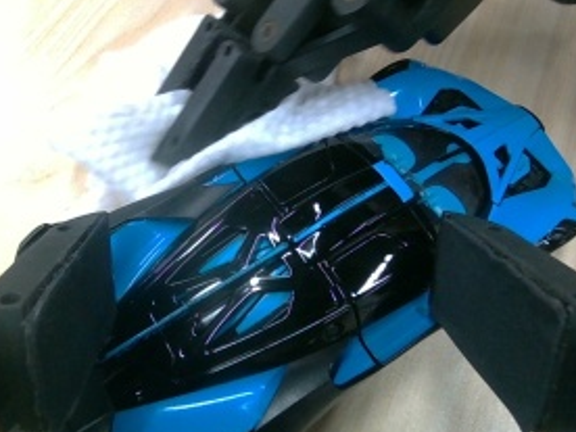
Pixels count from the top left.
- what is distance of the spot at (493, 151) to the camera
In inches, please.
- Approximately 4.7 inches
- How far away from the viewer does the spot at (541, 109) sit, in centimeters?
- Approximately 16.7 centimeters
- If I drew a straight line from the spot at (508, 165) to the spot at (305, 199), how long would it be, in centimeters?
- Approximately 5.7 centimeters
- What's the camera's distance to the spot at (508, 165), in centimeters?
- Approximately 11.8 centimeters
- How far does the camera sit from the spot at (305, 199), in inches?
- Approximately 3.6 inches
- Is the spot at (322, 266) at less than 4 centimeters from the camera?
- Nope
